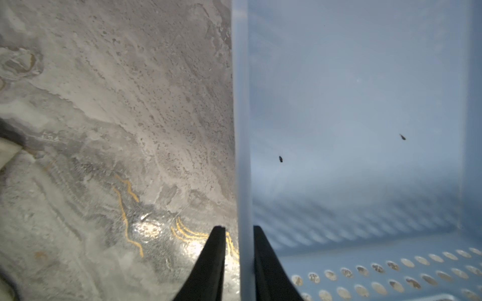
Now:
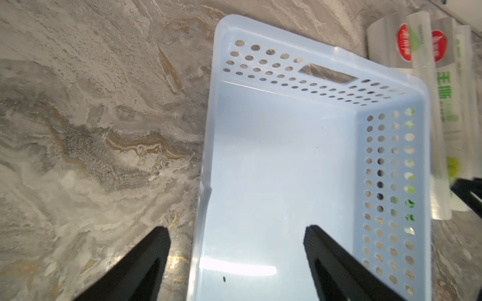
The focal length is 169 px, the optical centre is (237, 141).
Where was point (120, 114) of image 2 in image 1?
[192, 199]
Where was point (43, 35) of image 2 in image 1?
[133, 96]
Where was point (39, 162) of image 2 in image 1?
[103, 236]
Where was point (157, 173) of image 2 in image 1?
hidden
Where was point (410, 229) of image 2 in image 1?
out of view
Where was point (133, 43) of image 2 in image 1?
[225, 117]
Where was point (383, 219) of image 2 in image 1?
out of view
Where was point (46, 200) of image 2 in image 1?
[102, 276]
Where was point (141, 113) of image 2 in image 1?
[215, 203]
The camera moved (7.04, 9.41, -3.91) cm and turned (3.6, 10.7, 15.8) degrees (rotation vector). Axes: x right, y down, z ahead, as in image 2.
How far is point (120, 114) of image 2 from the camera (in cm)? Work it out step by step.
In image 1: (192, 199)
Lens distortion: small
With the camera's turn undone = (192, 199) rotated by (-3.6, -10.7, -15.8) degrees = (176, 231)
Disparity in y = 231 − 114 = 117 px
Pixels from centre = 231 − 141 = 90 px
Depth = (focal length × move down − pixels from centre × move ahead) ÷ disparity = (169 × 9.41 − 90 × (-3.91)) ÷ 117 = (1590.29 − (-351.9)) ÷ 117 = 1942.19 ÷ 117 = 16.6 cm
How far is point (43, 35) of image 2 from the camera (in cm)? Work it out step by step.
In image 1: (133, 96)
Lens distortion: small, but non-square pixels can throw off triangulation
Estimated depth ≈ 15.7 cm
